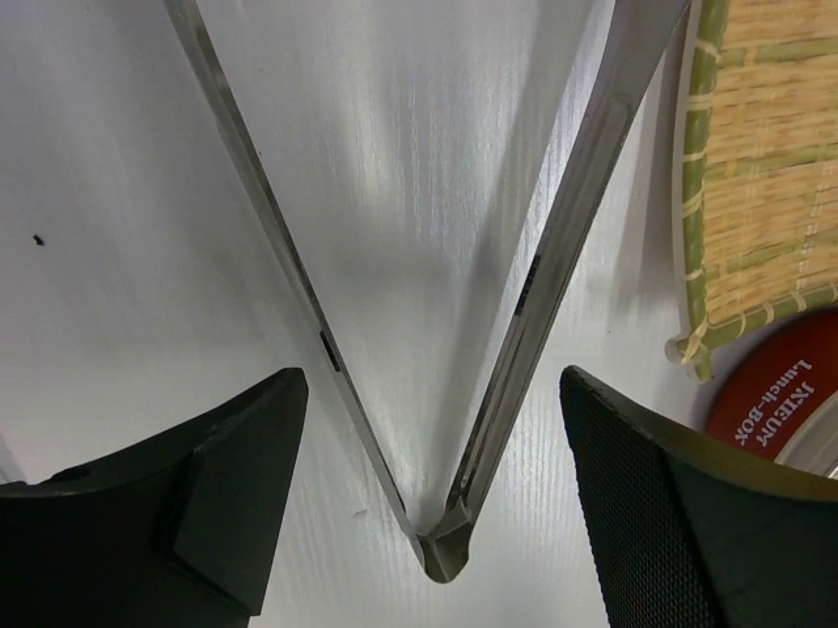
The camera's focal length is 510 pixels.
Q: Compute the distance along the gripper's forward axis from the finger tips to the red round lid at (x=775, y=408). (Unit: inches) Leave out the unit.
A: 0.9
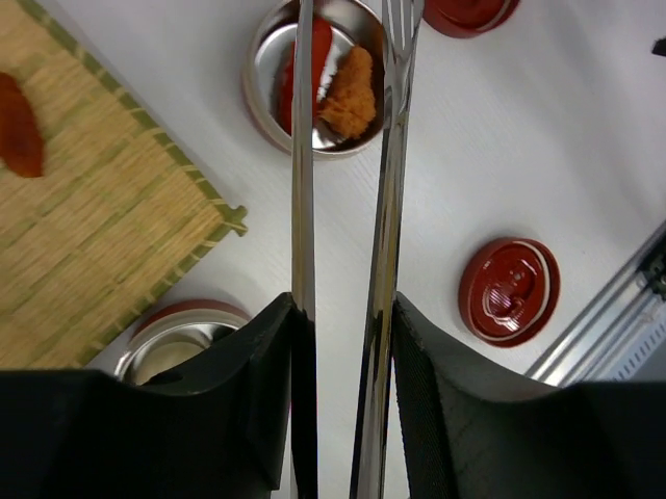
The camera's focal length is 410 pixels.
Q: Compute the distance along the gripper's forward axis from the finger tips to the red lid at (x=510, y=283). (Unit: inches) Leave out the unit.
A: 6.6
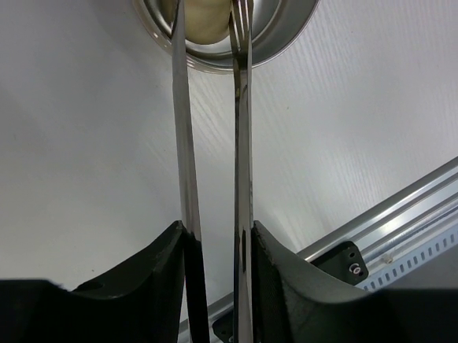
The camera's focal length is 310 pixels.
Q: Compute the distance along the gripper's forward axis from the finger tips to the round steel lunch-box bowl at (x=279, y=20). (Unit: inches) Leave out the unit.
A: 5.8
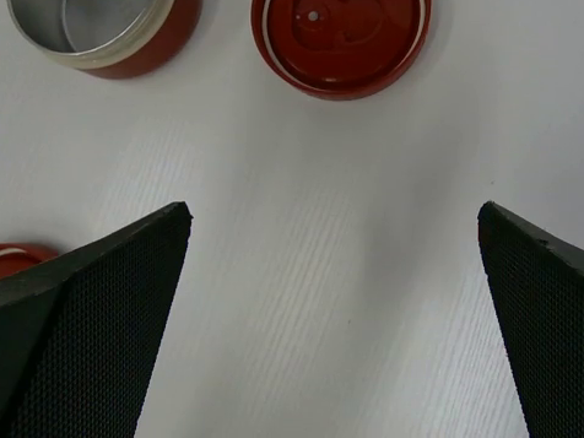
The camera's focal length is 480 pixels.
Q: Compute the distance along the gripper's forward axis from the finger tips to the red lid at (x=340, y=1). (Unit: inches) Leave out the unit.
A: 7.9
